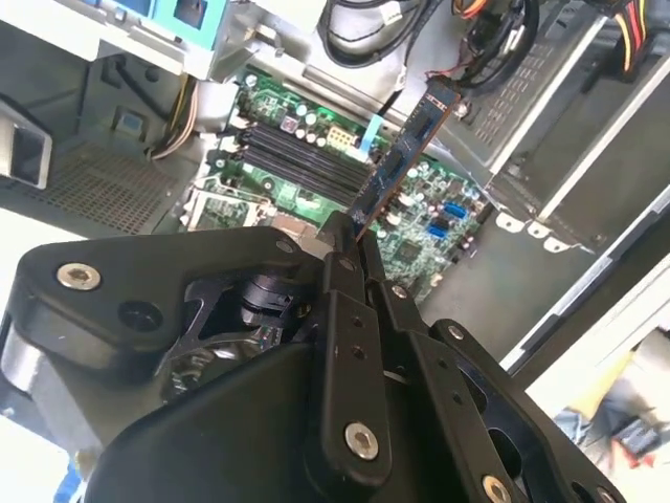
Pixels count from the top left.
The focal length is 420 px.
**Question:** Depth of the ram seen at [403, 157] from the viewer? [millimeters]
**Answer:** 137 mm.

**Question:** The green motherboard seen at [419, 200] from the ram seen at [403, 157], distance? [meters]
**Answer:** 0.242 m.

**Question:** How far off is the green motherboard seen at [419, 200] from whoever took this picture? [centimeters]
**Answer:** 37.2 cm.

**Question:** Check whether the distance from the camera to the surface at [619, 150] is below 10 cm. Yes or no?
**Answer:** No.

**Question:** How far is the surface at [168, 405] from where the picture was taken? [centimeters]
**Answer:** 6.2 cm.

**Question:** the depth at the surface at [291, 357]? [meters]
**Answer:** 0.082 m.

